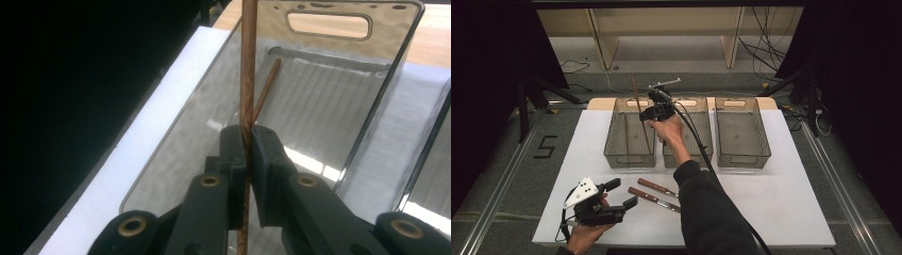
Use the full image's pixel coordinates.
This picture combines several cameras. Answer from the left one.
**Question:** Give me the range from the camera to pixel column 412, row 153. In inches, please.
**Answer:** Pixel column 412, row 153 sits about 7.7 inches away.

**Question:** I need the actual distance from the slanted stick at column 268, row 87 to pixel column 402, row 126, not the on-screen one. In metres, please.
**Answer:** I'd say 0.135 metres.

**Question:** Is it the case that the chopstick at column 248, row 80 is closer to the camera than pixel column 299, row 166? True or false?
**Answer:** true

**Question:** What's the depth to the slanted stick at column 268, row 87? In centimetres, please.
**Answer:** Depth: 27.2 centimetres.

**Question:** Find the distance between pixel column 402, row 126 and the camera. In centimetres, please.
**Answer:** About 20.7 centimetres from the camera.

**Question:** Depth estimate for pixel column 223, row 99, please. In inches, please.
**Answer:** 10.7 inches.

